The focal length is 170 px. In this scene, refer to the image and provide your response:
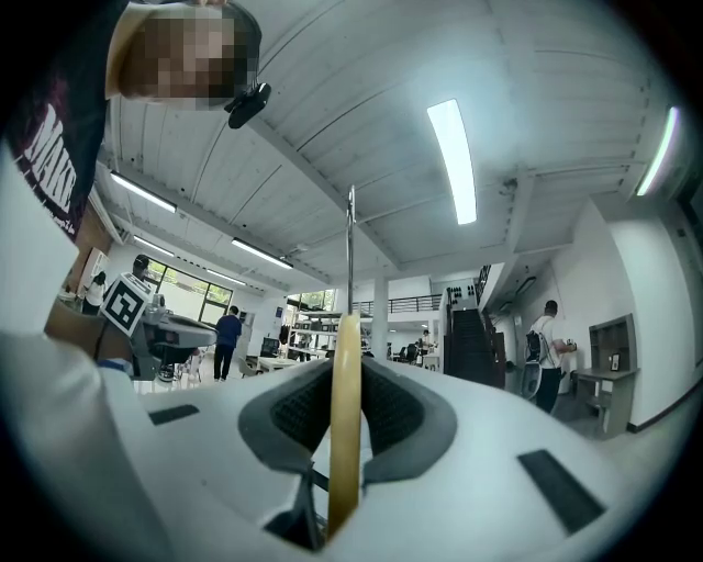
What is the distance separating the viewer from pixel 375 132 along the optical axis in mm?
1116

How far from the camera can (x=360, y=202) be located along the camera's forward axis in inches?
74.70

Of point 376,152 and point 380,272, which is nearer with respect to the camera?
point 376,152

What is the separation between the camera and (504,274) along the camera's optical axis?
8.464 ft

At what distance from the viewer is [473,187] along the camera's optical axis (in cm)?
105.4

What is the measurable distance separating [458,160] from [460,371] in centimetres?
496.2

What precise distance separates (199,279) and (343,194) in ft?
18.672

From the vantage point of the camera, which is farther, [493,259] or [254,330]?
[254,330]

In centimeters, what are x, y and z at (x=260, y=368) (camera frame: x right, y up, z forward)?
(-168.9, -167.9, 264.3)

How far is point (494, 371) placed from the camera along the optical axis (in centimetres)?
316.8

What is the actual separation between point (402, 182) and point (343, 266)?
2.257 m

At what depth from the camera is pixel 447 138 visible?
0.782 meters

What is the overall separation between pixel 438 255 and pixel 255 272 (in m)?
4.604

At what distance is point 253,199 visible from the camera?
6.247ft

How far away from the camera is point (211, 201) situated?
189.1 cm

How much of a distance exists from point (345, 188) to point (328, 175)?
9.41 inches

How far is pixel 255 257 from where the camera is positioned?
11.453ft

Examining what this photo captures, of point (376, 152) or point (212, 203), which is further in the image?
point (212, 203)

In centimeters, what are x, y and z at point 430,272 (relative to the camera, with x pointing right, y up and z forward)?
(142.4, 9.9, 285.3)

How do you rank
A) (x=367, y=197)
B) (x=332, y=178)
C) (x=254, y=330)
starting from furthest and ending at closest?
1. (x=254, y=330)
2. (x=367, y=197)
3. (x=332, y=178)

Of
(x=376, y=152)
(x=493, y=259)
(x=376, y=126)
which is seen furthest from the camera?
(x=493, y=259)

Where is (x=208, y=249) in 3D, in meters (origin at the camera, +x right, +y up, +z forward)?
(-3.500, 0.696, 3.280)

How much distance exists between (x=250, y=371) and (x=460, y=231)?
3831 millimetres
